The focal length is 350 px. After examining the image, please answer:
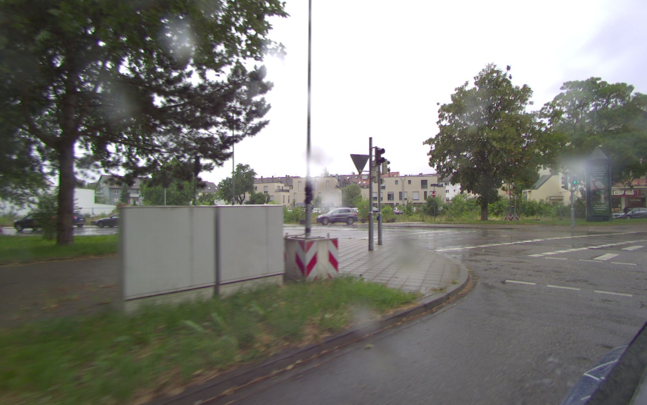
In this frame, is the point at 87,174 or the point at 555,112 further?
the point at 555,112

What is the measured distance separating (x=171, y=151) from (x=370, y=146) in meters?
7.62

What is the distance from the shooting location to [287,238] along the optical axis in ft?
20.3

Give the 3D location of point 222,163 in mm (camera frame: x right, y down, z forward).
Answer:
(-3540, -1331, 12072)

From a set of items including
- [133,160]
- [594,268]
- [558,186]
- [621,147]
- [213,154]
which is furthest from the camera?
[558,186]

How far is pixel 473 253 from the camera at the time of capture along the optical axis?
34.8 feet

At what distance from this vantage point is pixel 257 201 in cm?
535

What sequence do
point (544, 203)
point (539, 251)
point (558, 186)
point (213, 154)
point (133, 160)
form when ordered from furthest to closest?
point (558, 186), point (544, 203), point (133, 160), point (213, 154), point (539, 251)

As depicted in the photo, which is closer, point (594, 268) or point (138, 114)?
point (594, 268)

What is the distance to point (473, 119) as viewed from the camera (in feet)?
98.1

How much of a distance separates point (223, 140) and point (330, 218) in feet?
74.5

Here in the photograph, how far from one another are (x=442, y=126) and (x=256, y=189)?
2742cm

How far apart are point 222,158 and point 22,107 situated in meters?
6.27

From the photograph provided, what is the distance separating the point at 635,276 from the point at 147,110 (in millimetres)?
11271

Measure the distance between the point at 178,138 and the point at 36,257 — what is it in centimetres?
473

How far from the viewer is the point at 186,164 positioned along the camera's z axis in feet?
43.6

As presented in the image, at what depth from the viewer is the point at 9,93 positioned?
427 inches

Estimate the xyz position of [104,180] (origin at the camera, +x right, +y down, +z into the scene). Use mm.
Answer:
(-8603, -807, 13425)

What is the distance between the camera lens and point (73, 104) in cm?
1134

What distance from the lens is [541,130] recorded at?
1124 inches

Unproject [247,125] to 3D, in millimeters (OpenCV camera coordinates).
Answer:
(-2794, -2711, 12737)

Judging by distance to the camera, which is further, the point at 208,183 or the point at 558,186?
the point at 558,186

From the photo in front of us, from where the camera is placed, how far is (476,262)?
8.70 metres
